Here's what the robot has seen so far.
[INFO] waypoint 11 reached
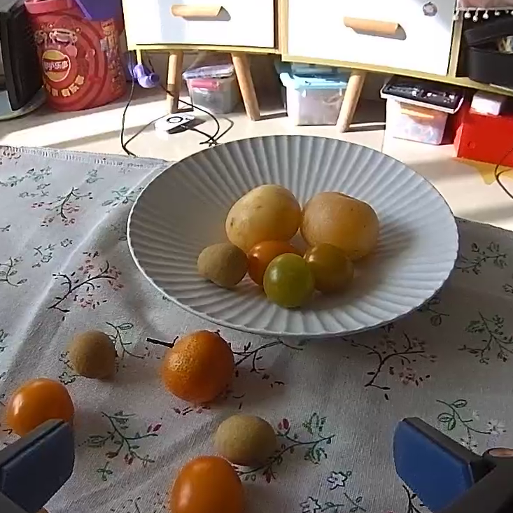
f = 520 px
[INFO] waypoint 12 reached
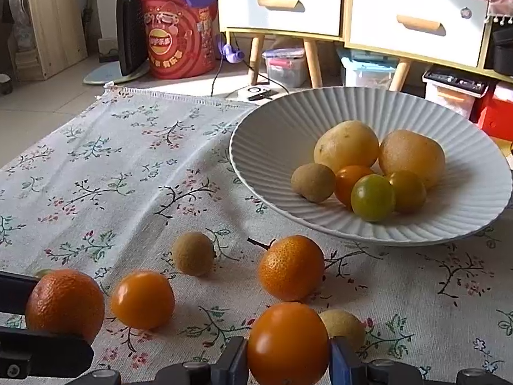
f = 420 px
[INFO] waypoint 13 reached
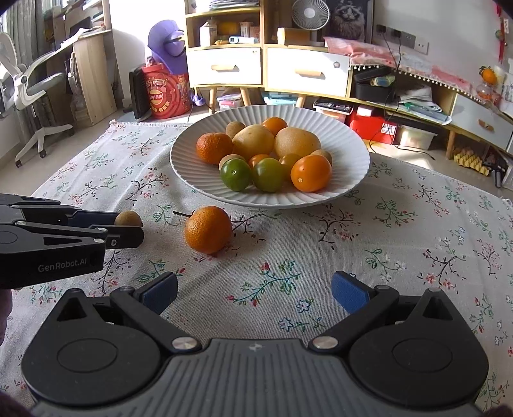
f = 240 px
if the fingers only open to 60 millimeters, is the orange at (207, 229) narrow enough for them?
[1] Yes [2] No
1

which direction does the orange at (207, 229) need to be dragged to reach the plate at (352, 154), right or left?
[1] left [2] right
2

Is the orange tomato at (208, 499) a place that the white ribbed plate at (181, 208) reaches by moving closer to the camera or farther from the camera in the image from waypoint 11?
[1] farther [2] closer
2

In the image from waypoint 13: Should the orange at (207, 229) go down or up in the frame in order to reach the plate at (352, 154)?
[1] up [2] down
1

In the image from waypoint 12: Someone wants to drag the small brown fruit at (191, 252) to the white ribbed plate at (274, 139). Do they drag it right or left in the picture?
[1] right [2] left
1

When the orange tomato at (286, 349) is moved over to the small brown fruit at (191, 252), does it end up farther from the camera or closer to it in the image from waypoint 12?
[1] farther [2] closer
1

